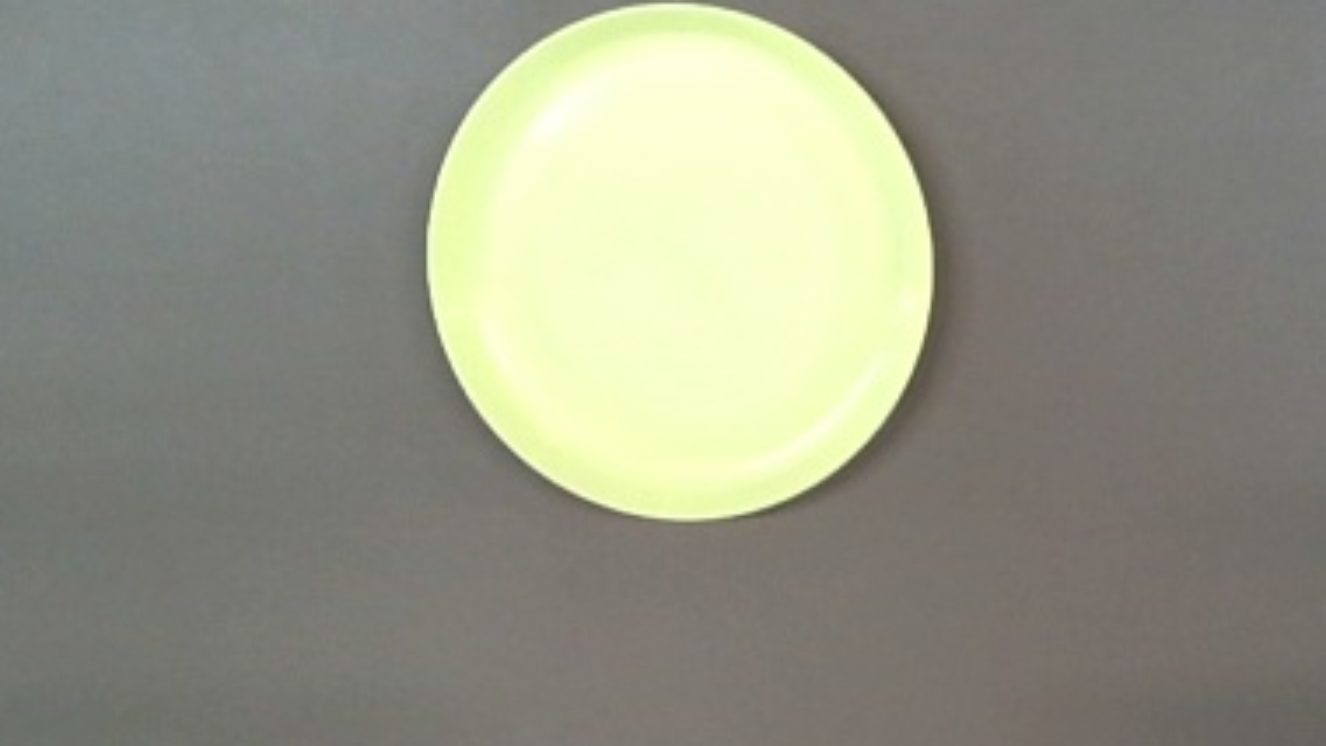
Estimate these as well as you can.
the yellow plate depth (from camera) (cm): 50.2
the yellow plate width, estimated (cm): 18.5
